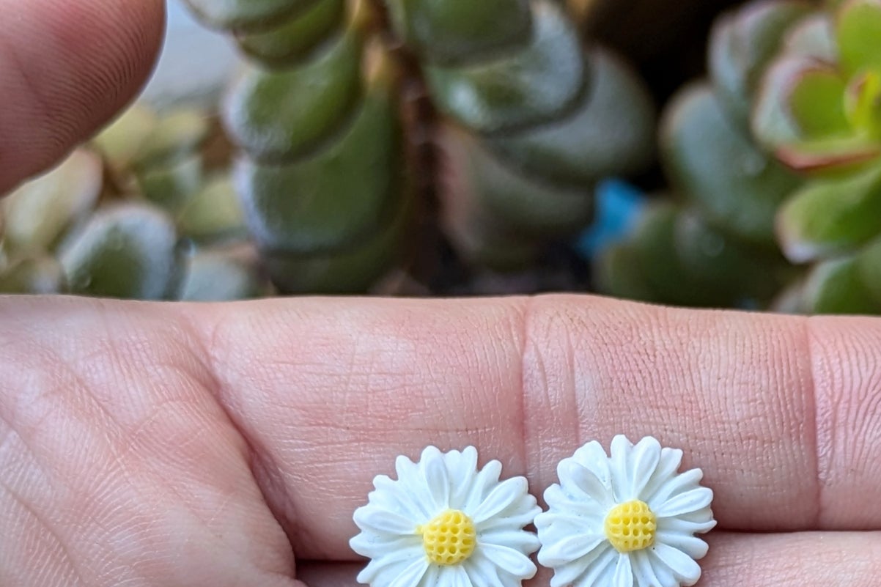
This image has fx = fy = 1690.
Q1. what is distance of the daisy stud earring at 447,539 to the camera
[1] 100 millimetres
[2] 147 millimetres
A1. 2

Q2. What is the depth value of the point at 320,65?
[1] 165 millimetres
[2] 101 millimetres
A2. 1

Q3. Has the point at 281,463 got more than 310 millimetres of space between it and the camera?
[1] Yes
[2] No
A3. 2

